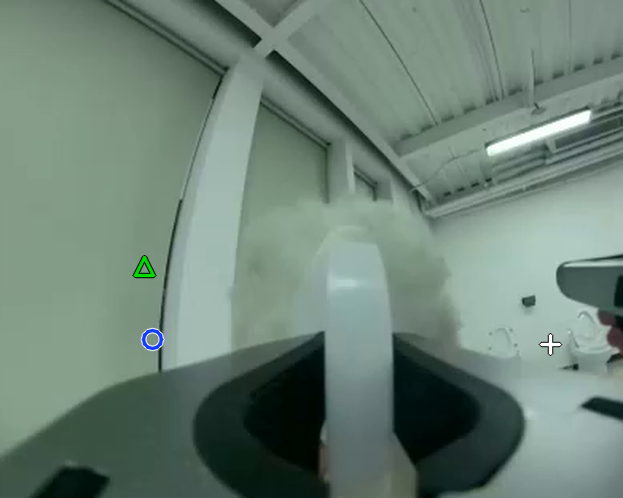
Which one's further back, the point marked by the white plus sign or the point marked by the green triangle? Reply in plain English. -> The point marked by the white plus sign, it's more distant.
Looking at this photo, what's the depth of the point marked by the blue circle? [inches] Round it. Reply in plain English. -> It's 33 in away.
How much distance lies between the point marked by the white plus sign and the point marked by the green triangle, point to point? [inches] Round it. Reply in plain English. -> Close to 148 in.
